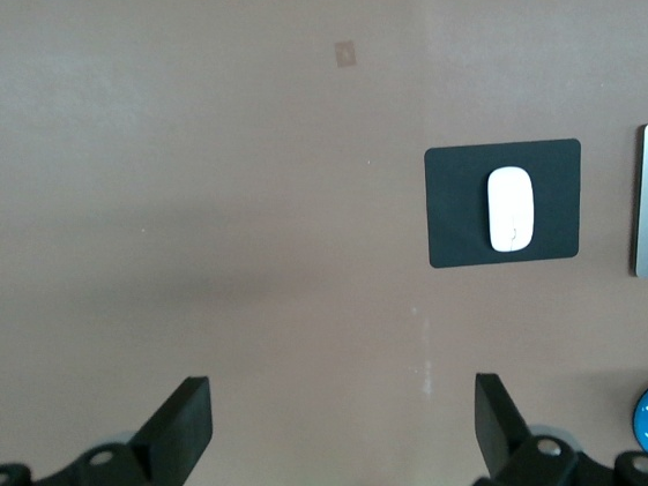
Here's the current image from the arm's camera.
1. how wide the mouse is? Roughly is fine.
0.06 meters
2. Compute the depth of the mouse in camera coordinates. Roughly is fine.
0.58 meters
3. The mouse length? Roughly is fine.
0.11 meters
